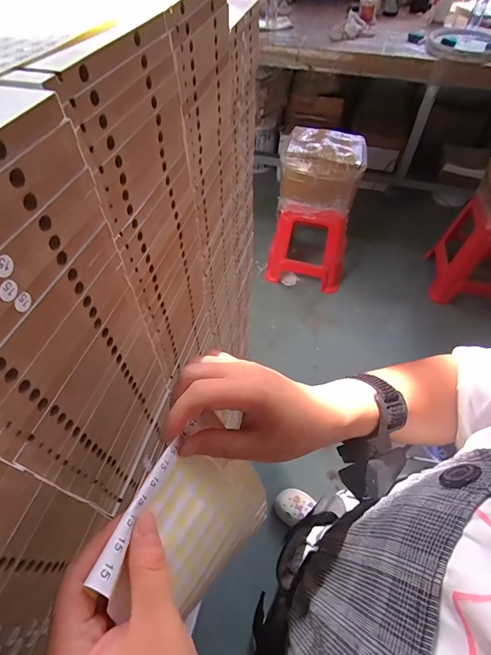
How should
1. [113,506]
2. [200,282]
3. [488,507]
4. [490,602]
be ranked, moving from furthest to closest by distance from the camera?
[200,282] → [113,506] → [488,507] → [490,602]

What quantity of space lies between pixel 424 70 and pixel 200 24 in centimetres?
256.5

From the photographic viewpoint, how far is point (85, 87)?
19.4 centimetres

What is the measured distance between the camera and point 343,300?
2.020m

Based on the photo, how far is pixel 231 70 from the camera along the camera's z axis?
0.415 m

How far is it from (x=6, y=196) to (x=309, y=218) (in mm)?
1700

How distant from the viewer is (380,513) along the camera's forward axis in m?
0.243

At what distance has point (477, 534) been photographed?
181mm

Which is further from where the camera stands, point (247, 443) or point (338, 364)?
point (338, 364)

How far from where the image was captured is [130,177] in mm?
252

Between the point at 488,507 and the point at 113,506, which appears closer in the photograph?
the point at 488,507

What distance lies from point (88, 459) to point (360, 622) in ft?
0.702

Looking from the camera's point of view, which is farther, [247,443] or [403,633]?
[247,443]

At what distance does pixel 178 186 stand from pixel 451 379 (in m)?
0.315

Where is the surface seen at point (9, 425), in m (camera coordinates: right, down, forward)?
(-0.125, 0.052, 0.188)

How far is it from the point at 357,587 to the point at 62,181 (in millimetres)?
290

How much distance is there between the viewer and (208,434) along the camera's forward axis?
233 millimetres

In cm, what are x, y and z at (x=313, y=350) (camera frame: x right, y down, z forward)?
(32.6, 11.3, 169.9)

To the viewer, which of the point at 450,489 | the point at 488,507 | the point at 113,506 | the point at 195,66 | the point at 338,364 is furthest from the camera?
the point at 338,364

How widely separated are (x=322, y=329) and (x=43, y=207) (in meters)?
1.901

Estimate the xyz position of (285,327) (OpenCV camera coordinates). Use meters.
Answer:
(0.196, -0.001, 1.712)

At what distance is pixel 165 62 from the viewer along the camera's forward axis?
10.33 inches

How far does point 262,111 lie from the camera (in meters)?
2.535
